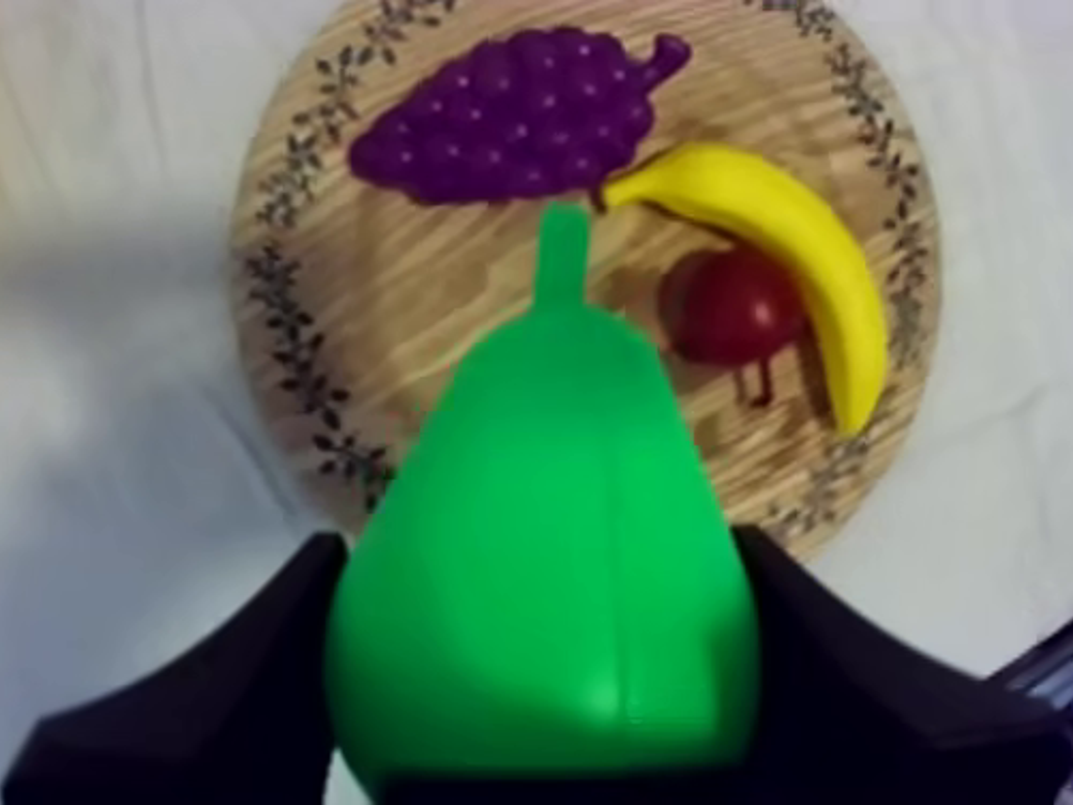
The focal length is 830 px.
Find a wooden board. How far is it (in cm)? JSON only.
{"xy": [380, 277], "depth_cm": 35.3}
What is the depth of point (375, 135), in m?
0.323
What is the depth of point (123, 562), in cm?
34.9
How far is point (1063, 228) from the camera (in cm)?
40.1
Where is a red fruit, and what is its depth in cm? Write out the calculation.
Location: (729, 302)
Edges: (703, 362), (766, 258)
Size in pixels = sqrt((766 - 703)^2 + (362 - 258)^2) = 122 px
Physical size: about 5.3 cm
Distance from the camera = focal length * physical size / size in pixels = 830 * 5.3 / 122 = 36.1 cm
